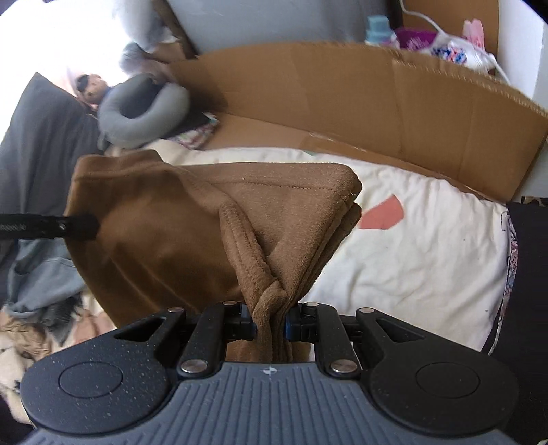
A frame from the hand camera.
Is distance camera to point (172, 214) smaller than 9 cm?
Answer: No
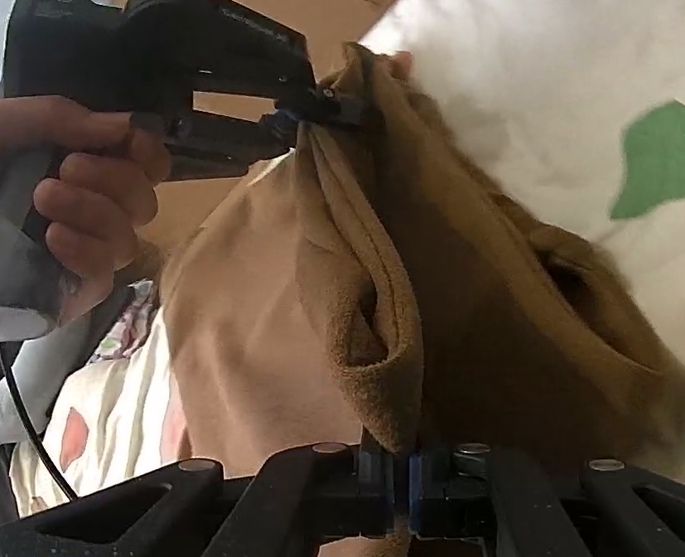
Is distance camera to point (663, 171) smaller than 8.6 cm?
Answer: No
